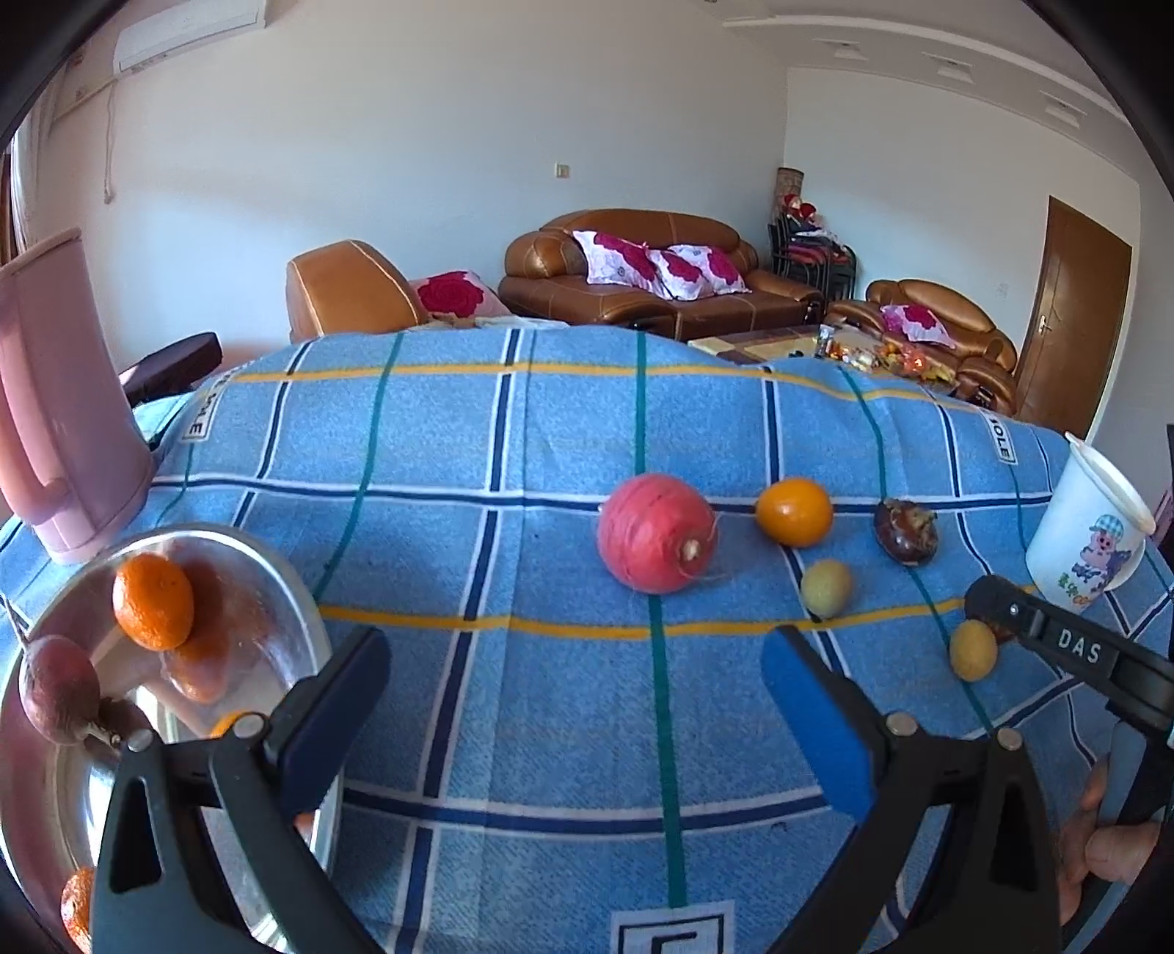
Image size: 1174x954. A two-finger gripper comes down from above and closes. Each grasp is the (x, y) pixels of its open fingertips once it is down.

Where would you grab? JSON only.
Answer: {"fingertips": [[777, 586], [864, 602]]}

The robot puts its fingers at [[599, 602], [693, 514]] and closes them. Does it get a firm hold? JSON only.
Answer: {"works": true}

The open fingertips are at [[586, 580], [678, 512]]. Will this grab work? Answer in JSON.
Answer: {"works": true}

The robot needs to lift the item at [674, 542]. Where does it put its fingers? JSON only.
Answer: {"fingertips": [[571, 537], [736, 569]]}

